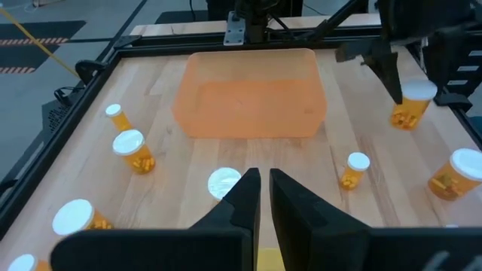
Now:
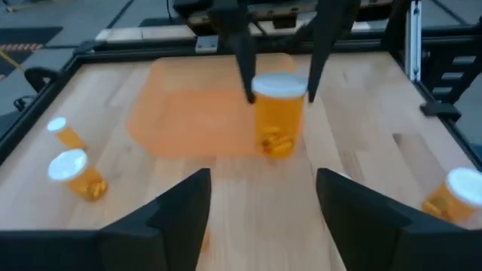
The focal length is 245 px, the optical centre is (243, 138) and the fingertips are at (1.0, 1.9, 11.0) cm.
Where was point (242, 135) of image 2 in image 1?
[271, 119]
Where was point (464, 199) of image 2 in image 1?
[467, 175]
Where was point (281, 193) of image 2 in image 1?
[304, 170]
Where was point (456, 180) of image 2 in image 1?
[459, 159]
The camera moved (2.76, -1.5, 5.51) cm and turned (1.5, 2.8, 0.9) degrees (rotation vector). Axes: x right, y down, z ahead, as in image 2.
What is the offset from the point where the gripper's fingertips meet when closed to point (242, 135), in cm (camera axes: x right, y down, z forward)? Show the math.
Match in image 1: (271, 119)
Lens distortion: small
Corrected for the turn = (271, 119) rotated by (-1.5, -2.8, -0.9) degrees = (259, 125)
Disparity in x = 259 - 242 = 17 px
Pixels from centre = 259 - 243 = 16 px
Depth = (focal length * move right - pixels from centre * move ahead) / disparity = (245 * 2.76 - 16 * 5.51) / 17 = (676.2 - 88.16) / 17 = 588.04 / 17 = 34.6 cm
Right of the camera = (x - centre x) * depth / focal length = (242 - 243) * 34.6 / 245 = -0.1 cm
Down from the camera = (y - centre y) * depth / focal length = (135 - 138) * 34.6 / 245 = -0.4 cm
From the fingertips = (right, down, depth) - fingertips = (-0.1, -0.4, 34.6) - (1.0, 1.9, 11.0) = (-1.1, -2.3, 23.6) cm
Between the fingers? no
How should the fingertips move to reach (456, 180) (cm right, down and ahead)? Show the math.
Match in image 1: (459, 159)
Lens distortion: small
Corrected for the turn = (459, 159) rotated by (-1.5, -2.8, -0.9) degrees = (439, 161)
Disparity in y = 161 - 180 = -19 px
Pixels from centre = 161 - 138 = 23 px
Depth = (focal length * move down - pixels from centre * move ahead) / disparity = (245 * (-1.5) - 23 * 5.51) / (-19) = (-367.5 - 126.73) / (-19) = -494.23 / (-19) = 26.0 cm
Right of the camera ~ 22.9 cm
Down from the camera ~ 4.6 cm
From the fingertips = (right, down, depth) - fingertips = (22.9, 4.6, 26.0) - (1.0, 1.9, 11.0) = (21.9, 2.7, 15.0) cm
Between the fingers? no
